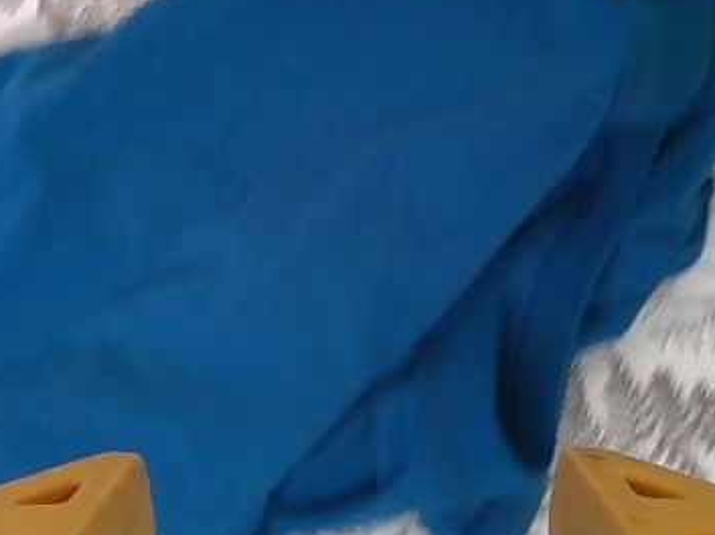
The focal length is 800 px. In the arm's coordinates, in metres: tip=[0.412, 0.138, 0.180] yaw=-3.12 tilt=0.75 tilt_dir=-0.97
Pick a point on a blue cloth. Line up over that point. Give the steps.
Blue cloth: pixel (288, 238)
Spot straight below the gripper: (600, 383)
Gap right in the image ≈ -0.084 m
Gap up in the image ≈ 0.044 m
Image right, in the arm's axes = (cos(yaw), sin(yaw)) = (cos(-3.12), sin(-3.12)) = (-1.000, -0.022)
Image up, in the arm's axes = (-sin(yaw), cos(yaw)) = (0.022, -1.000)
Move = gap right · image right + gap up · image up = -0.084 · (-1.000, -0.022) + 0.044 · (0.022, -1.000) = (0.085, -0.042) m
Goal = tip + move = (0.412, 0.138) + (0.085, -0.042) = (0.497, 0.096) m
Distance to move = √(0.085² + (-0.042)²) = 0.095 m
Lined up to begin with (within 0.02 m)? 0.095 ≥ 0.02, so no
